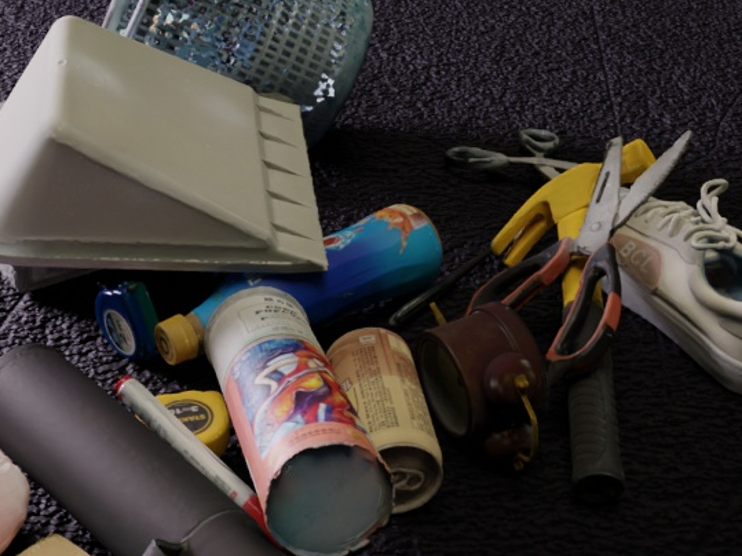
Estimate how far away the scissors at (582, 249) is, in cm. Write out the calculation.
Opposite edges: (639, 143), (548, 374)
Real size across the view ≈ 16.8 cm
Size in the image = √((639 - 548)² + (374 - 143)²) = 248 px
Focal length ≈ 1260 px
Distance = focal length · real size / size in the image = 1260 · 16.8 / 248 = 85.4 cm
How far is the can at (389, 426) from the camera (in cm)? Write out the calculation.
Opposite edges: (358, 328), (430, 500)
Real size across the view ≈ 11.4 cm
Size in the image = √((430 - 358)² + (500 - 328)²) = 186 px
Distance = focal length · real size / size in the image = 1260 · 11.4 / 186 = 77.2 cm
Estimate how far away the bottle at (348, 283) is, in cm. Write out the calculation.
Opposite edges: (159, 356), (437, 232)
Real size across the view ≈ 21.2 cm
Size in the image = √((437 - 159)² + (356 - 232)²) = 304 px
Distance = focal length · real size / size in the image = 1260 · 21.2 / 304 = 87.9 cm
